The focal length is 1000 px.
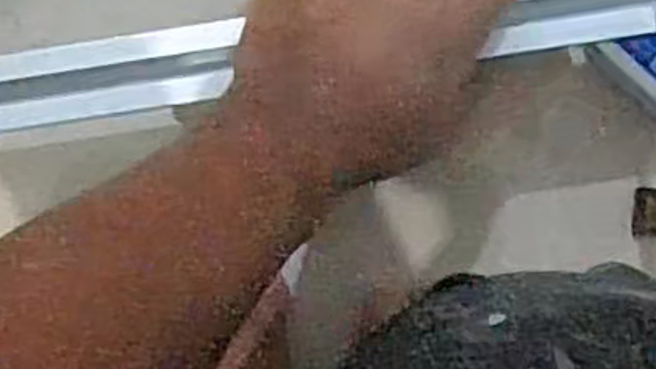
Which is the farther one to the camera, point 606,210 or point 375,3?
point 606,210

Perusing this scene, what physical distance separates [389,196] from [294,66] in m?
0.20

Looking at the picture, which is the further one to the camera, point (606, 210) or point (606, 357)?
point (606, 210)

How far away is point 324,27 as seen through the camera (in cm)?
39.2

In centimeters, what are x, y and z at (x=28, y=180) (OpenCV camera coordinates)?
(-17.7, -0.2, 58.3)

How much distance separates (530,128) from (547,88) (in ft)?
0.08

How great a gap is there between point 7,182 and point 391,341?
38.0 centimetres

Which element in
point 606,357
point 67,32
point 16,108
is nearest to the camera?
point 606,357

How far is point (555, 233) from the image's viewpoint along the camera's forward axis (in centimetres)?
57.8

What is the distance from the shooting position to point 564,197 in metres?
0.58

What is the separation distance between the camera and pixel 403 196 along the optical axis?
1.875 ft

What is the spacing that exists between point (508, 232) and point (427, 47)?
20.8 cm

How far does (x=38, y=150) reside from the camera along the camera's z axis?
0.58 m

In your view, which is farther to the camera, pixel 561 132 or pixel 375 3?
pixel 561 132

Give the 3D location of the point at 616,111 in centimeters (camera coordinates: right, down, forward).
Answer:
(16.1, -4.1, 56.8)

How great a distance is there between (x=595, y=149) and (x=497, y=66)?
0.07 m

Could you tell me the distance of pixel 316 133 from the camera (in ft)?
1.22

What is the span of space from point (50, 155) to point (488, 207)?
25.7 cm

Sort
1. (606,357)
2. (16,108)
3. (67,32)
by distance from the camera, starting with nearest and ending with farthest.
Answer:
(606,357) < (16,108) < (67,32)

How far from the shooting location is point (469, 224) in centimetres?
57.4

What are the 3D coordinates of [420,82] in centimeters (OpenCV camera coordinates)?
(3.6, -4.0, 39.5)

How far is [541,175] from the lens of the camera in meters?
0.57

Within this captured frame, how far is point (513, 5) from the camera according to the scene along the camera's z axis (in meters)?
0.43
